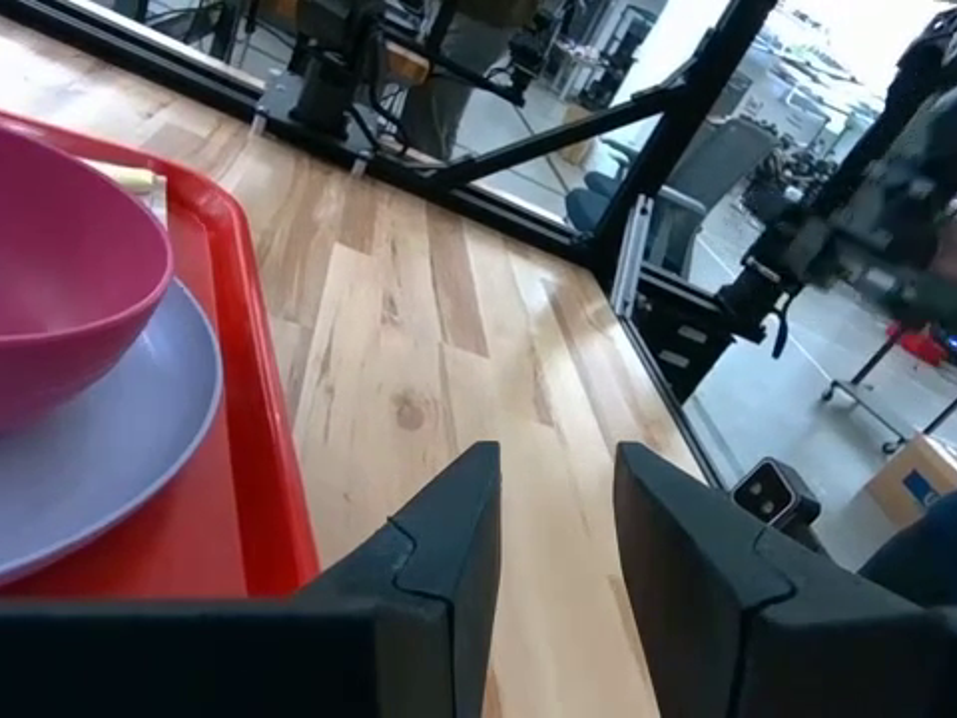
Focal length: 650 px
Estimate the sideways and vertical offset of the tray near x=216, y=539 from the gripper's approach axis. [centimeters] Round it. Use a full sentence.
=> To center the tray near x=216, y=539 on the tool axis, the gripper moves 13 centimeters to the left and 10 centimeters down.
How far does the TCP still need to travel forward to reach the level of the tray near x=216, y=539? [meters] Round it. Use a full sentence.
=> Depth-wise, along the approach, the tray near x=216, y=539 lies in front of the fingers by 0.12 meters.
